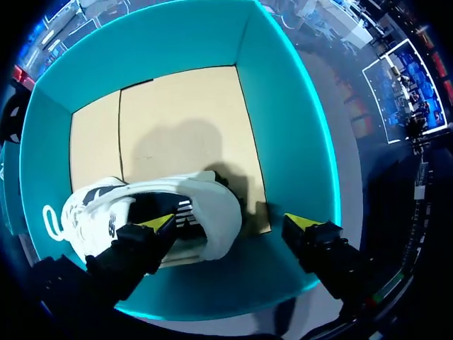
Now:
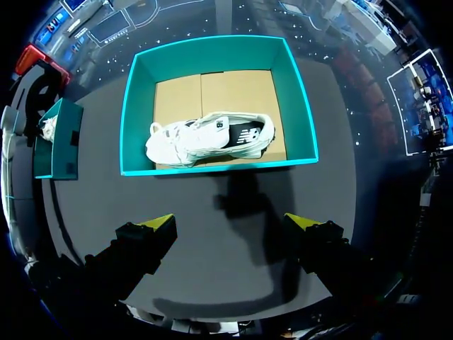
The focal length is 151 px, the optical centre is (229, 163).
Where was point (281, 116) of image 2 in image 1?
[257, 150]
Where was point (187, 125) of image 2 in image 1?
[85, 202]
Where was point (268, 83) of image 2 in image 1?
[232, 89]
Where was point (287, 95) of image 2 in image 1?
[270, 113]
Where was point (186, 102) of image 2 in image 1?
[101, 142]
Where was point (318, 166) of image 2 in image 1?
hidden
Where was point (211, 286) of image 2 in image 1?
out of view
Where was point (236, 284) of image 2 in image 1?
out of view
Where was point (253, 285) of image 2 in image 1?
out of view
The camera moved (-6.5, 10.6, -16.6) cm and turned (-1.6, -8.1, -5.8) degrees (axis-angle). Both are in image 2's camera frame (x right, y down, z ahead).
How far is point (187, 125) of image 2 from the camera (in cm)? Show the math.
Match in image 1: (85, 202)
Lens distortion: too large to triangulate
Depth ≈ 29.7 cm
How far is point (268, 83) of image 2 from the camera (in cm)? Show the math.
Match in image 1: (232, 89)
Lens distortion: too large to triangulate
Depth ≈ 38.2 cm
